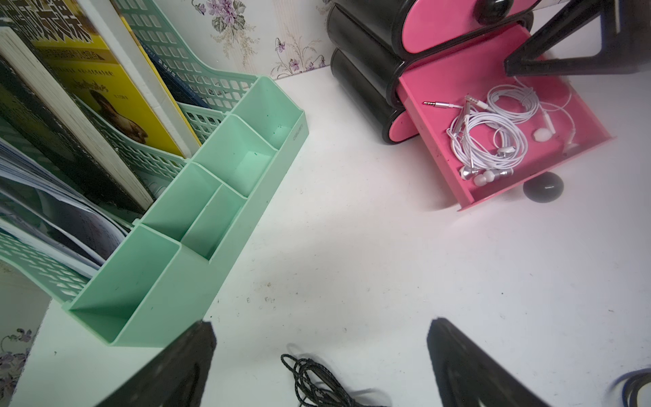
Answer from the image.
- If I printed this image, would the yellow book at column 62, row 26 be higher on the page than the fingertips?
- Yes.
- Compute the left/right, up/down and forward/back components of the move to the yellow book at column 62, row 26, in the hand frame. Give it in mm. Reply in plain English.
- Shift 263 millimetres to the left, 132 millimetres up and 219 millimetres forward.
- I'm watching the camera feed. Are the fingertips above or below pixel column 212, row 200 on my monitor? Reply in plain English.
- In the shot, the fingertips are below pixel column 212, row 200.
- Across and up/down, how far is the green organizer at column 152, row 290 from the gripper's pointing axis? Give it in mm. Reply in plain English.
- Aligning the claw with the green organizer at column 152, row 290 in the gripper's frame takes 140 millimetres to the left and 60 millimetres down.
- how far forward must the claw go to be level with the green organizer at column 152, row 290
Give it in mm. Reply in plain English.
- 76 millimetres forward.
